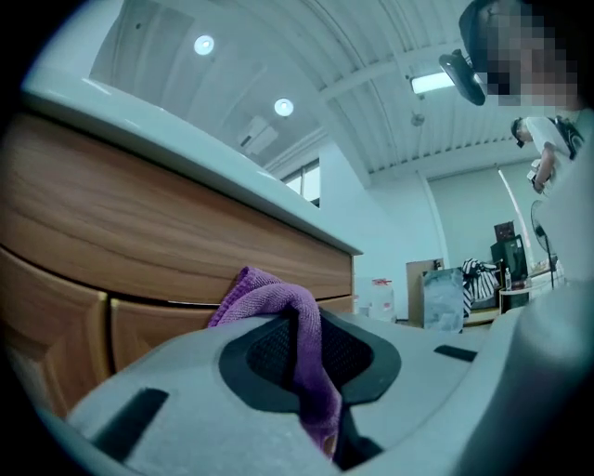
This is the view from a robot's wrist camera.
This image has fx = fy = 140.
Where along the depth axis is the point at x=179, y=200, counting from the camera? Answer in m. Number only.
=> 0.06
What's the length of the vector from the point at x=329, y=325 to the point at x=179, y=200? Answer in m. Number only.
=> 0.12
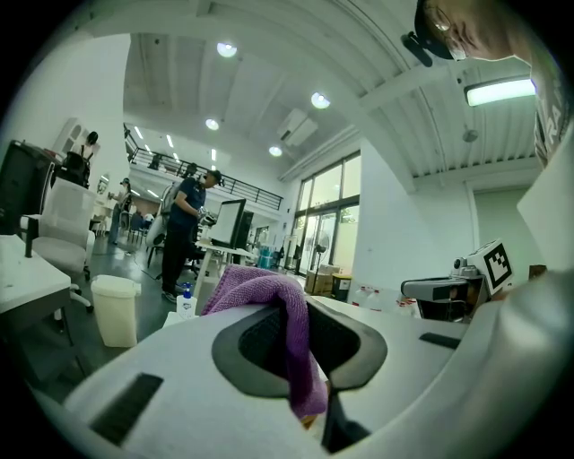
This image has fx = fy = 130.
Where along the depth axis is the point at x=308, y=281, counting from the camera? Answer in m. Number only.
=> 3.13
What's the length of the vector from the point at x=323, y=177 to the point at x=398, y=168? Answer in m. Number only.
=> 3.80
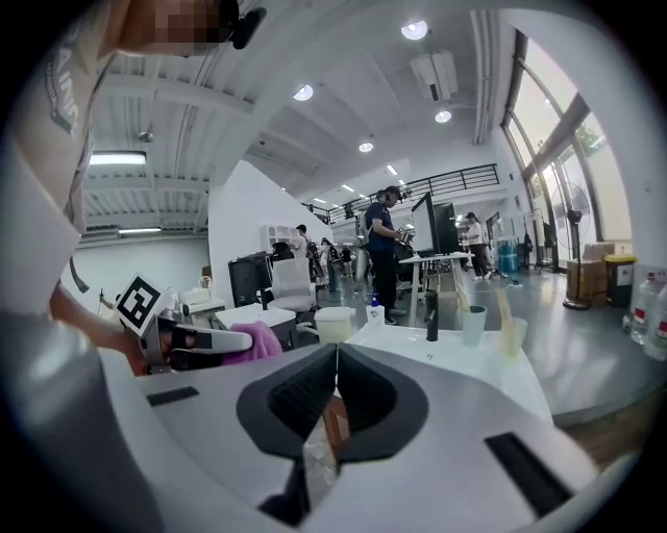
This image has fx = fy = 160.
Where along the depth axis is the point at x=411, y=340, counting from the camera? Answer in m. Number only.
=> 0.52
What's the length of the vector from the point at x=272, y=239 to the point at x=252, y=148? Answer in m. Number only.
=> 4.63
